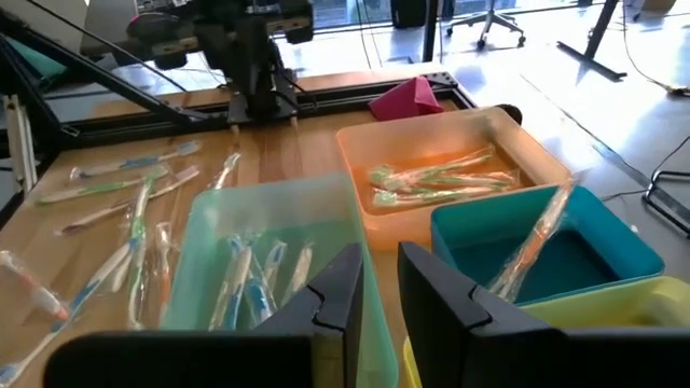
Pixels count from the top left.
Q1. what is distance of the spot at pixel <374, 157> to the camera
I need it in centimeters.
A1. I'd say 53.2 cm.

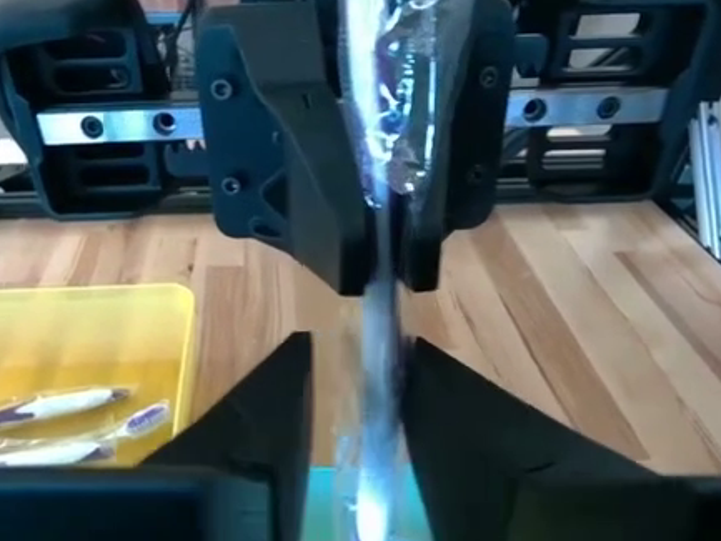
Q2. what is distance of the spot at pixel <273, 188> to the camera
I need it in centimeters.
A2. I'd say 14.6 cm.

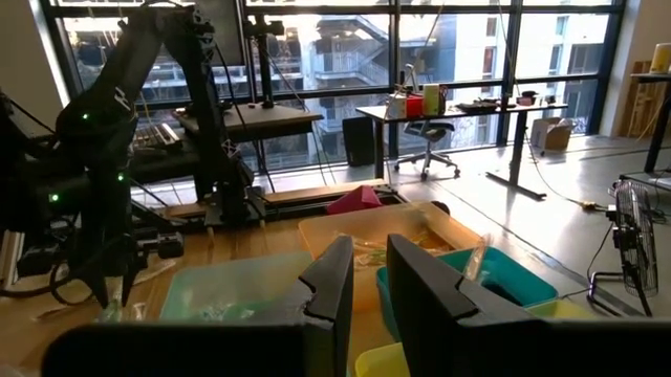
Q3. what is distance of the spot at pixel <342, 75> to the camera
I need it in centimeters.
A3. I'd say 356.3 cm.

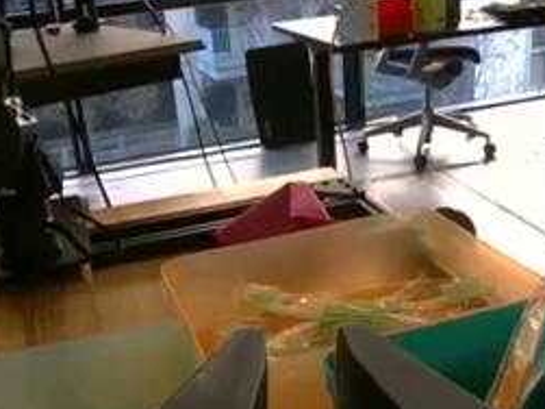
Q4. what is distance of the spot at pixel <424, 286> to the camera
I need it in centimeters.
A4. I'd say 62.8 cm.

